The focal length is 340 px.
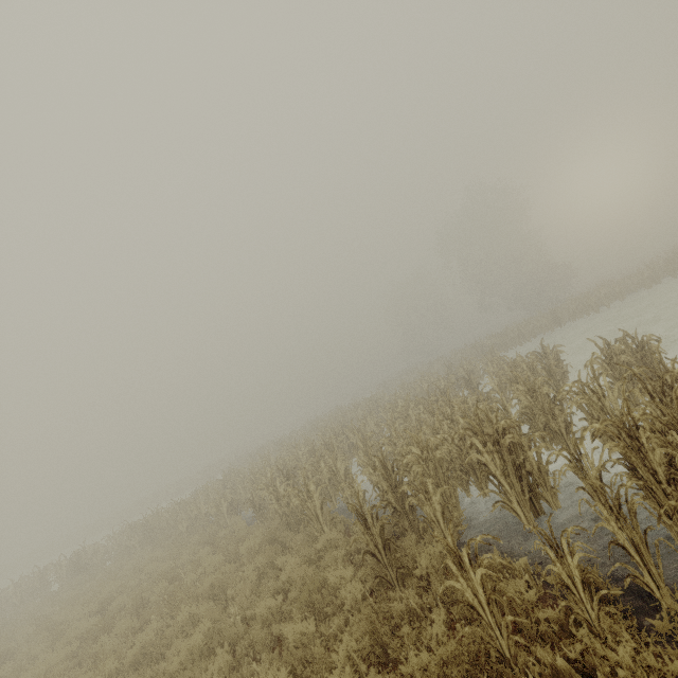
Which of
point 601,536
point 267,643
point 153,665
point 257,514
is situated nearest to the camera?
point 601,536

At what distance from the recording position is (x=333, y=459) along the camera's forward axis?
1073 cm

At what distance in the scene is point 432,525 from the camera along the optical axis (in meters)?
5.70

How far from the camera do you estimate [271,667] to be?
15.1 ft

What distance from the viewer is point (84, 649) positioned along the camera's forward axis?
8.82 m

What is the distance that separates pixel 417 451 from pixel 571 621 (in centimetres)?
394

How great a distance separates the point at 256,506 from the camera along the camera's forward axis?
12992 millimetres

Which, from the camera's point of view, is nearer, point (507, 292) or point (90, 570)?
point (90, 570)

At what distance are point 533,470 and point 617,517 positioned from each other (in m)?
2.42

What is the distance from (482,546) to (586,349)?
15.2 metres

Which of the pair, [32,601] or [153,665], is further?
[32,601]

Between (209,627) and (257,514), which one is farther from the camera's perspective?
(257,514)

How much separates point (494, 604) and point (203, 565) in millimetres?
9609

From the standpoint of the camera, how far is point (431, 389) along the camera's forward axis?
21344 mm

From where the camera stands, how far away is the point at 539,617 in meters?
3.80

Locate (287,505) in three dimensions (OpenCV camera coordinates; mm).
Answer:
(-1616, 5249, 10664)

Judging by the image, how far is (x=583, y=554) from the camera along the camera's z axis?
11.3 ft

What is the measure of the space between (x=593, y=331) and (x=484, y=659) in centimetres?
2236

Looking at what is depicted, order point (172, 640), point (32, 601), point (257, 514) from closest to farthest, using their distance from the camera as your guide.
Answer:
1. point (172, 640)
2. point (257, 514)
3. point (32, 601)

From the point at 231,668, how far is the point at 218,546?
6.87 metres

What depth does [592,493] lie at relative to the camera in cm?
474
